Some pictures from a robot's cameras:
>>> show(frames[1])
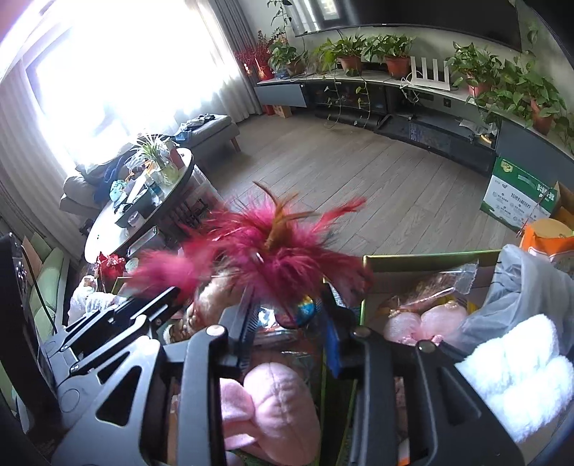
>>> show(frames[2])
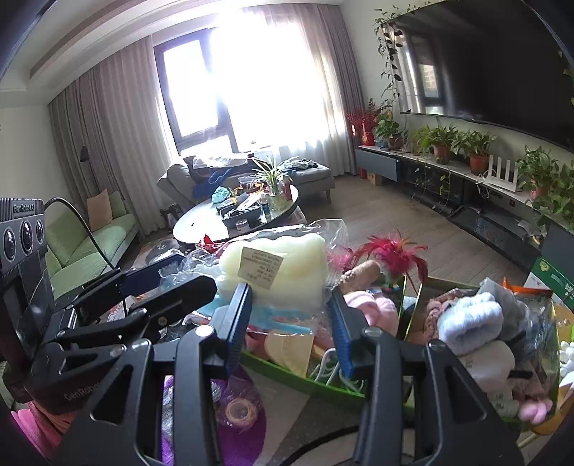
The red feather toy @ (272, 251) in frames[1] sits 4.0 in from the camera.
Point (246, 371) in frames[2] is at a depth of 11.4 in.
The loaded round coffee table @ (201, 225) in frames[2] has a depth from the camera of 44.5 in.
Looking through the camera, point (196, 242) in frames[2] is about 37.9 in away.
